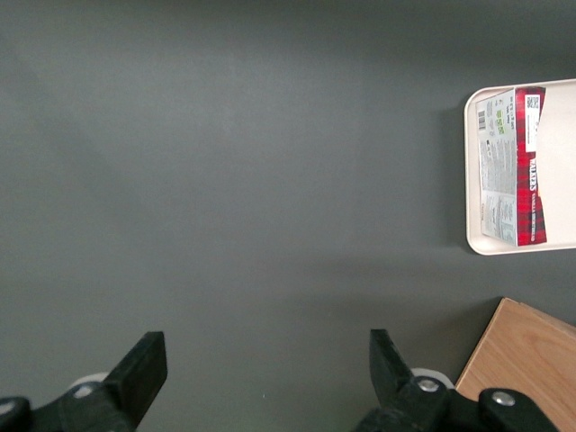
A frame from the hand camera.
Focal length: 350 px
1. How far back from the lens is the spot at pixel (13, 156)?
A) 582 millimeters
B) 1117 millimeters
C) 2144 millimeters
A) 582 millimeters
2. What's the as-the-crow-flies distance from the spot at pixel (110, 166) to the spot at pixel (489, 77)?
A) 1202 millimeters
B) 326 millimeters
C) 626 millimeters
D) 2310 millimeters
C) 626 millimeters
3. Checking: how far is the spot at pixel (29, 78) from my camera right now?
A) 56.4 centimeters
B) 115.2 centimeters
A) 56.4 centimeters
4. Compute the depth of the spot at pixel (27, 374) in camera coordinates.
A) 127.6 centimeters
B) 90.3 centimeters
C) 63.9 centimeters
C) 63.9 centimeters
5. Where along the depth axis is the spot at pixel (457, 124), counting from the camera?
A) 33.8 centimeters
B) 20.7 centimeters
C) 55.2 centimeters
C) 55.2 centimeters
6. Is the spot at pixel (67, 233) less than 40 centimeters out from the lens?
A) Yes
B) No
B) No
